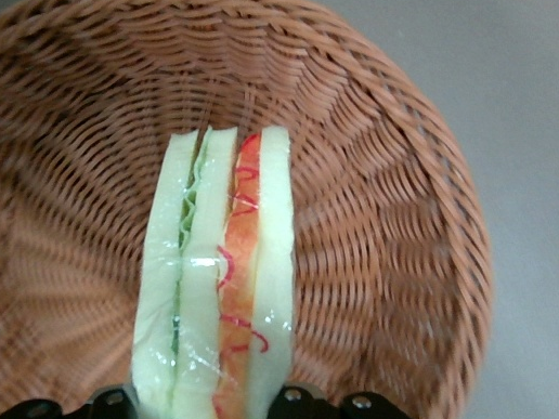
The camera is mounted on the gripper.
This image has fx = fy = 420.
[request] distance camera point (519, 173)
In inches, please. A rough figure will do.
[reply] Around 9 in.
[request] distance camera point (245, 280)
In inches, please. A rough figure will do.
[reply] Around 5 in.
[request] distance camera point (64, 248)
In inches, please. A rough figure will do.
[reply] Around 9 in.
[request] distance camera point (166, 199)
In inches, please. A rough figure will do.
[reply] Around 5 in.
[request] distance camera point (86, 331)
In inches, please. A rough figure will do.
[reply] Around 10 in.
